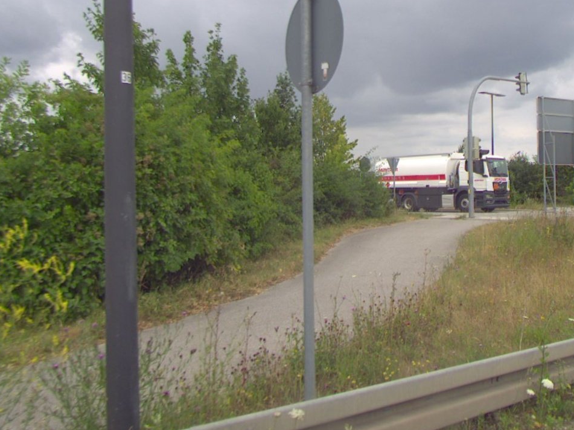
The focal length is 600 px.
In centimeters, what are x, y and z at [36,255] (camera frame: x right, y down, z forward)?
(-273, 42, 693)

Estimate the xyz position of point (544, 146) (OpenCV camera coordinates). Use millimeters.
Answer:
(7783, -1967, 17404)

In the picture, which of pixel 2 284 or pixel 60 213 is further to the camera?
pixel 60 213

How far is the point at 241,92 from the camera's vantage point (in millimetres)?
14729

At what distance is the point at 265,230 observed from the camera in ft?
45.0

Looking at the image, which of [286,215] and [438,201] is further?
[438,201]

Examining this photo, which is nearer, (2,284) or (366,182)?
(2,284)

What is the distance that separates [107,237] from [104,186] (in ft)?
2.13

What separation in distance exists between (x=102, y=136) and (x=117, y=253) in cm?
144

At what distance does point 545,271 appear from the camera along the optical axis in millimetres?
7990

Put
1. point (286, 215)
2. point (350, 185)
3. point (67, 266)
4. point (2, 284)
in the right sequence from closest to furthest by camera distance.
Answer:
point (2, 284) → point (67, 266) → point (286, 215) → point (350, 185)

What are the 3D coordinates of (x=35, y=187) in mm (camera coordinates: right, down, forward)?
(-2885, -310, 7253)

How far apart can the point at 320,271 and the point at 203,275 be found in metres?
2.52

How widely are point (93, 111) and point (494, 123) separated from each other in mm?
30175

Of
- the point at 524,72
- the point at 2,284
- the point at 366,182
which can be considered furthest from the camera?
the point at 524,72

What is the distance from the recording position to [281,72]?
2266cm

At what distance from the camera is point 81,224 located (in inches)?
290

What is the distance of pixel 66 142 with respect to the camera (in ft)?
25.4

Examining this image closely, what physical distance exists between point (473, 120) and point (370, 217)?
6.46 meters

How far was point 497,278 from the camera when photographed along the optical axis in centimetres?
846

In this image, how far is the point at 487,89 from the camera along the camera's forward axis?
33.5 meters

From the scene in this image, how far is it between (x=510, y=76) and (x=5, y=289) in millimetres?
24298

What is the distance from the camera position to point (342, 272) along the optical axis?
1033cm
